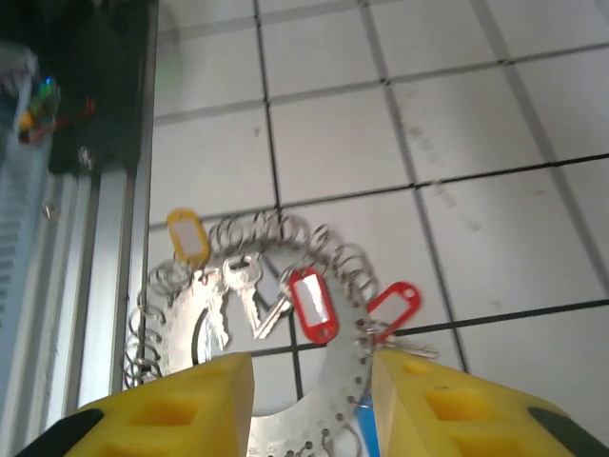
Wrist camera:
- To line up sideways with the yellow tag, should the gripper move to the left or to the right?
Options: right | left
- left
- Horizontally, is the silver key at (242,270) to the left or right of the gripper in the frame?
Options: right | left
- left
